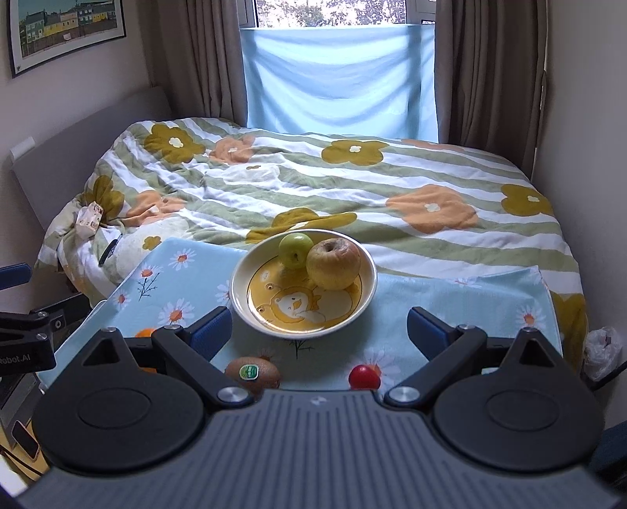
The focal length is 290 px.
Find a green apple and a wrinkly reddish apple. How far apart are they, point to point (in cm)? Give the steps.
Green apple: pixel (294, 246), depth: about 42.0 cm
Wrinkly reddish apple: pixel (334, 262), depth: about 36.6 cm
Difference in the image plane: about 5.6 cm
Depth difference = 42.0 - 36.6 = 5.4 cm
Total distance = sqrt(difference in the image plane^2 + depth difference^2) = sqrt(5.6^2 + 5.4^2) = 7.8 cm
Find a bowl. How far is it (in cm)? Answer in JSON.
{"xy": [262, 289], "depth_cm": 41.8}
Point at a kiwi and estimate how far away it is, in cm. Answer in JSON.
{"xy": [255, 373], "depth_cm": 28.4}
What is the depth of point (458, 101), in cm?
123.7
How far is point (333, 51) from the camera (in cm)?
136.0
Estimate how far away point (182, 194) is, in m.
1.088
